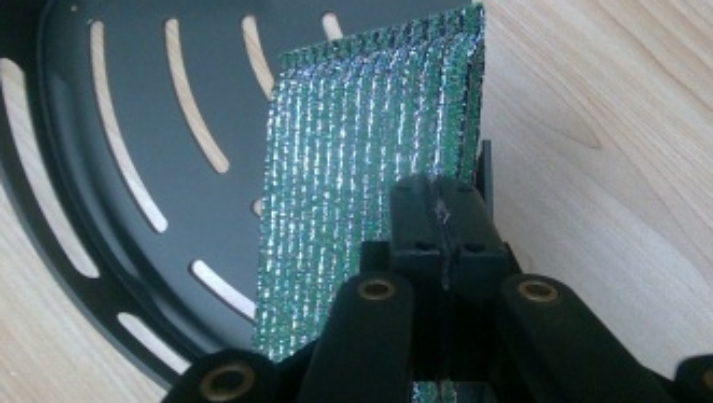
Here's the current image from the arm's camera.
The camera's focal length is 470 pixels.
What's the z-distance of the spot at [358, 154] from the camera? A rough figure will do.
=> 14 cm
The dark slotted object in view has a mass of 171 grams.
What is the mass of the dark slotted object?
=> Its mass is 171 grams.
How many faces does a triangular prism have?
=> Five faces
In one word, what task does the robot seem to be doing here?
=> Grasping
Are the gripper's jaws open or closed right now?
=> Closed, or nearly so
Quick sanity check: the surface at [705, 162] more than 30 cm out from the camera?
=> nope
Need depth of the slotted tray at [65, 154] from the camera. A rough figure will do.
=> 24 cm
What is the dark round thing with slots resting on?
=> It is resting on a surface with a pale wood grain.
